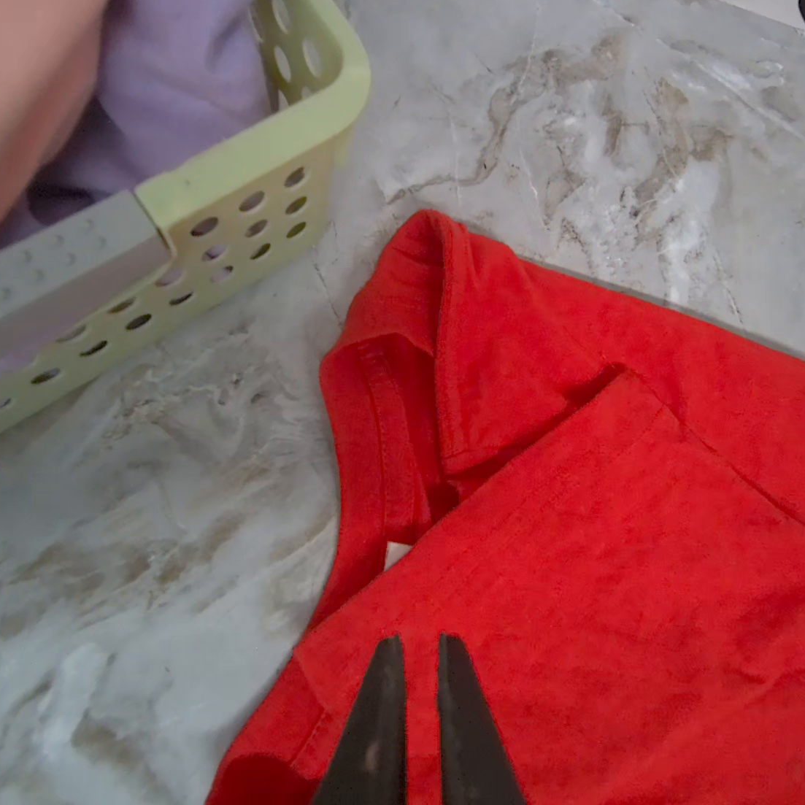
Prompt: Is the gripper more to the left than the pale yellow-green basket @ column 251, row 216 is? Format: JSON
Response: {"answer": false}

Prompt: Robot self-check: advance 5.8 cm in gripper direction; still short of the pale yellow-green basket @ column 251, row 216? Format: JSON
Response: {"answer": true}

